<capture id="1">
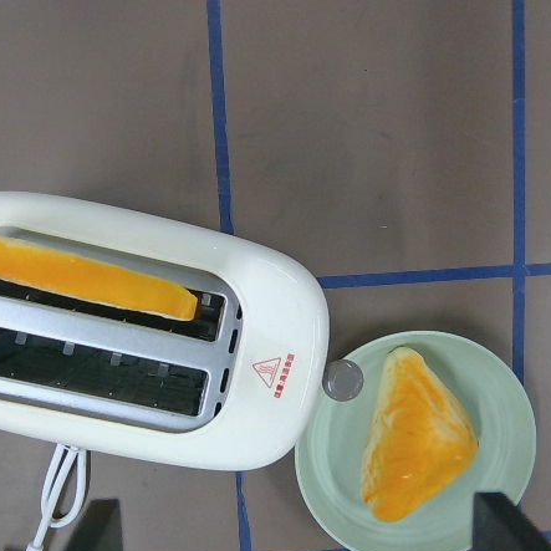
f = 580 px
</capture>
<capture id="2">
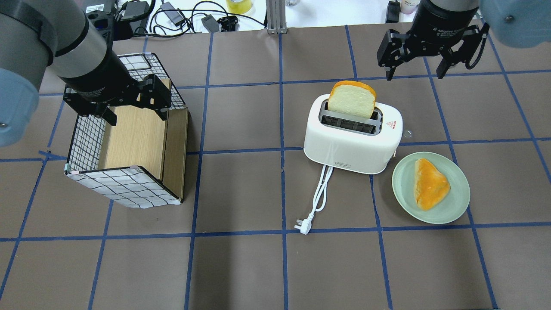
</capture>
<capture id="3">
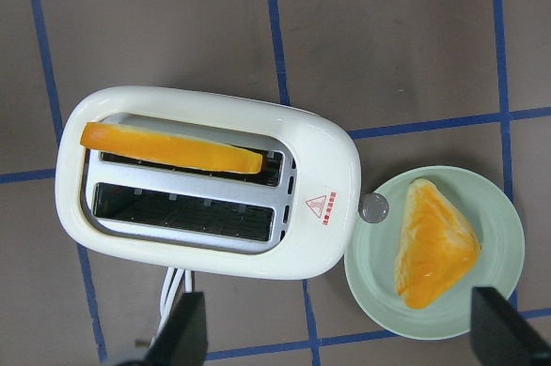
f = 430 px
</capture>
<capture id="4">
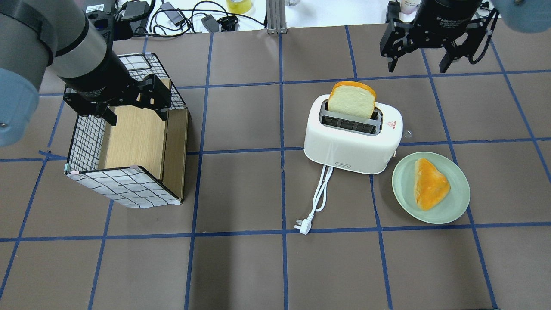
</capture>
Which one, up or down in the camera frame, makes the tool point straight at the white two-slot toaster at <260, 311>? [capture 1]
up
